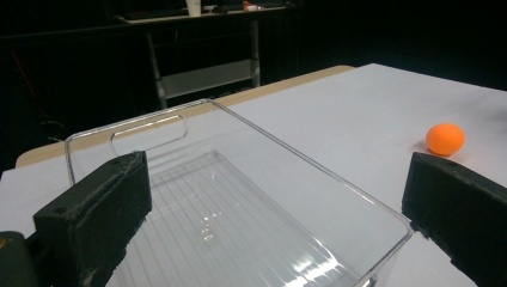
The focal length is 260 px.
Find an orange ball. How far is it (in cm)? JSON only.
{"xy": [444, 135], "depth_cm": 32.0}
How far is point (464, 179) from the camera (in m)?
0.062
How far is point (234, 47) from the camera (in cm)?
195.5
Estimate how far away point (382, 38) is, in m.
0.884
